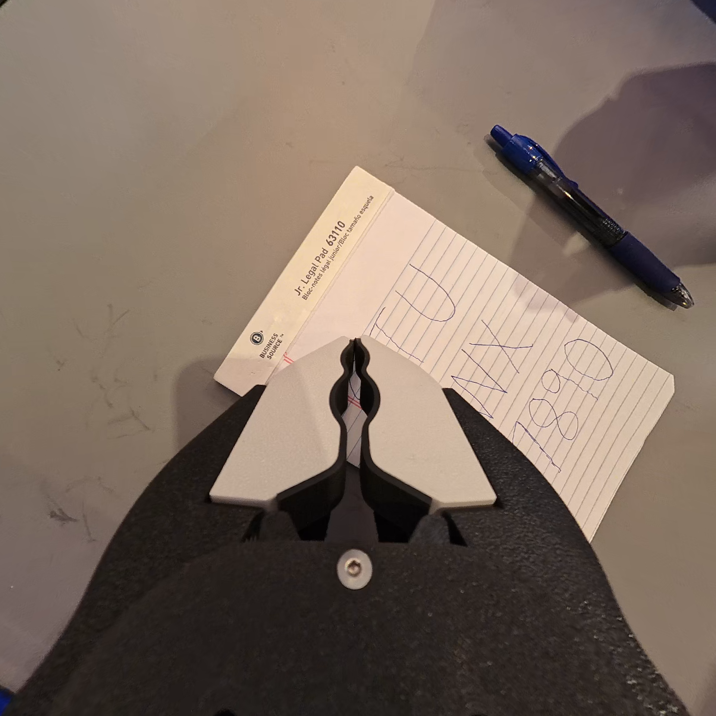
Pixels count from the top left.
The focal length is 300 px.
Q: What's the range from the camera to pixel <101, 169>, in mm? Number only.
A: 143
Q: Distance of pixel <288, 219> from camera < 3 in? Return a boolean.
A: false
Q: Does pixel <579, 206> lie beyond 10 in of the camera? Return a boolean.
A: false
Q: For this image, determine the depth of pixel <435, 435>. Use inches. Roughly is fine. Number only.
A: 3
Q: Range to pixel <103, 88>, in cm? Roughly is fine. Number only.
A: 15
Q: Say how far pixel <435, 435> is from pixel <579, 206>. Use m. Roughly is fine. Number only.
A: 0.16
